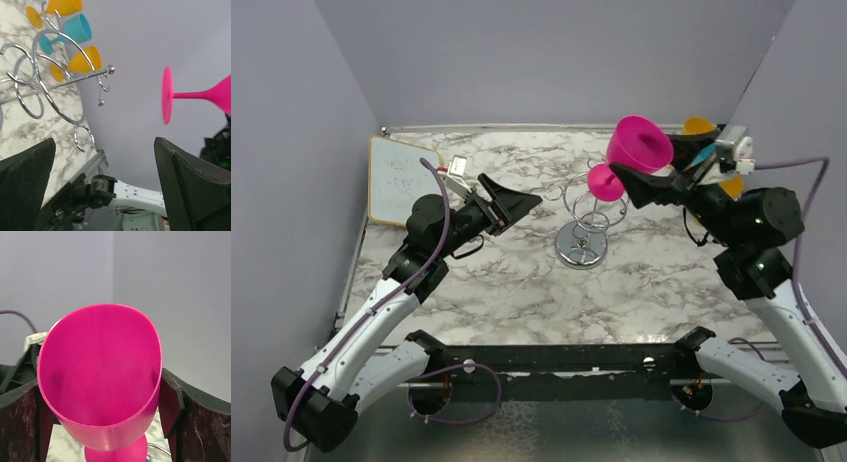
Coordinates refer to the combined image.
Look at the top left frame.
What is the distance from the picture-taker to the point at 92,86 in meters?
0.845

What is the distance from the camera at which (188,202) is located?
8.5 cm

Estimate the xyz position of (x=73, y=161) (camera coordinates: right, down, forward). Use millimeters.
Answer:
(-148, 163, 657)

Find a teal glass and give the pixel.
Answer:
(76,29)

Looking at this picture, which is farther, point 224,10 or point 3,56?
point 224,10

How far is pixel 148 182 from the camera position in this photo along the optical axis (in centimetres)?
85.7

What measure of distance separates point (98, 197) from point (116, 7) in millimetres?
701

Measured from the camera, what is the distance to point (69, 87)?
75.1cm

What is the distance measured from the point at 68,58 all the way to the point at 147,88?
14.03 inches

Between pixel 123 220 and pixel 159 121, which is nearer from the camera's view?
pixel 159 121

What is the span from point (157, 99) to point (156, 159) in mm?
654

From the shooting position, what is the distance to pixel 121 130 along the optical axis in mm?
846

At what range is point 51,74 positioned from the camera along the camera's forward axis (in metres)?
0.657

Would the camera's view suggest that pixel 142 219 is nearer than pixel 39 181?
No

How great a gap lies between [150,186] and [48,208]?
502 millimetres

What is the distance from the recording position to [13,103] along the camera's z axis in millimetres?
473

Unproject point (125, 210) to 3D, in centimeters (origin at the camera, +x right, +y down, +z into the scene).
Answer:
(4.6, 45.0, 87.7)

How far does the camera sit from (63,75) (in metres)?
0.729
